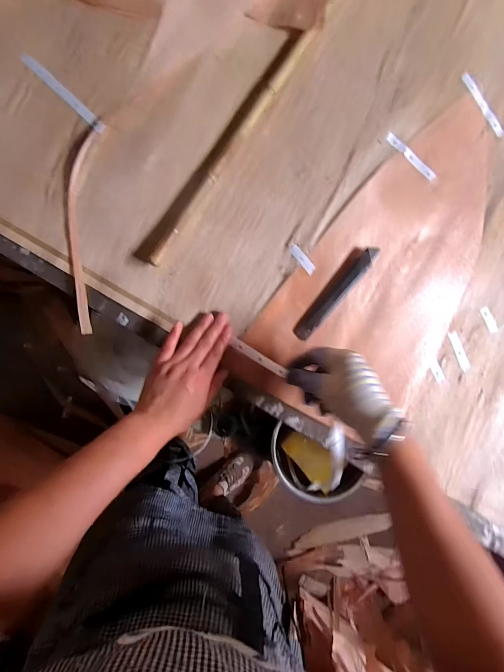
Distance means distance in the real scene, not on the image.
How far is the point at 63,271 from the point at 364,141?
1.468 ft

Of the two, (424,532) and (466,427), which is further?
(466,427)

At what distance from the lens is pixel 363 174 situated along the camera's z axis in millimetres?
463

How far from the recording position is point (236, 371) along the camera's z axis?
0.448 meters

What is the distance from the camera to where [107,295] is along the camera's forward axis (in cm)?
43.6

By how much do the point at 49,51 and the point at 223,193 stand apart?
0.975ft

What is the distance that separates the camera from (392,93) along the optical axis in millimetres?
474

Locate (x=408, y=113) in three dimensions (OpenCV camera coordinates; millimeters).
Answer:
(224, -317, 474)

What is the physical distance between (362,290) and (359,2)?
1.360 feet

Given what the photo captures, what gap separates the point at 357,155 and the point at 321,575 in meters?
1.344

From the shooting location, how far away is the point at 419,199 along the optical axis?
47.1cm

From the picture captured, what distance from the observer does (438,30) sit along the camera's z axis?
1.604 ft

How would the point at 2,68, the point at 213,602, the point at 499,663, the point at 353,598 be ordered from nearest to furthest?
the point at 499,663
the point at 213,602
the point at 2,68
the point at 353,598

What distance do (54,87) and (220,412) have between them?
546 millimetres

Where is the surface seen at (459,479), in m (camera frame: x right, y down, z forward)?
(0.286, 0.198, 0.459)

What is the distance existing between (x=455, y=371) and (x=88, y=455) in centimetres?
47.5

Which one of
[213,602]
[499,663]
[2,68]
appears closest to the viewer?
[499,663]

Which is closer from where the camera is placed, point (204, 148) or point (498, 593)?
point (498, 593)

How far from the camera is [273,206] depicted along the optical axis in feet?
1.486

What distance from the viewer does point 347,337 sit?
455 millimetres

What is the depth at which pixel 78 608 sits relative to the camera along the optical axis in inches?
15.35

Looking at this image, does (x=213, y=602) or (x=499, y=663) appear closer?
(x=499, y=663)

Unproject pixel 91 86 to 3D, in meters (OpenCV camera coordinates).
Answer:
(-0.214, -0.333, 0.444)
